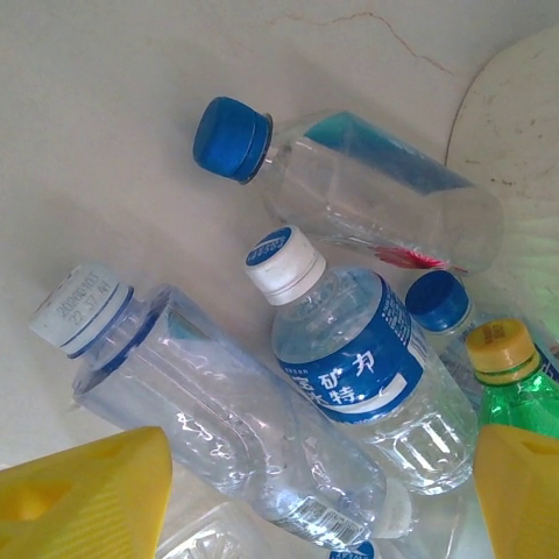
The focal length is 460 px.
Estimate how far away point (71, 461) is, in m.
0.075
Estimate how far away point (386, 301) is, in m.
0.200
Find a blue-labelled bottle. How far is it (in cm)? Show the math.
Position in the image: (332, 175)
Edges: (321, 239), (378, 129)
Size in pixels = sqrt((378 - 321)^2 + (239 - 129)^2) = 124 px
Real size: about 5.5 cm
Distance from the camera = focal length * real size / size in pixels = 460 * 5.5 / 124 = 20.4 cm
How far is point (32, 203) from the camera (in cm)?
17.7
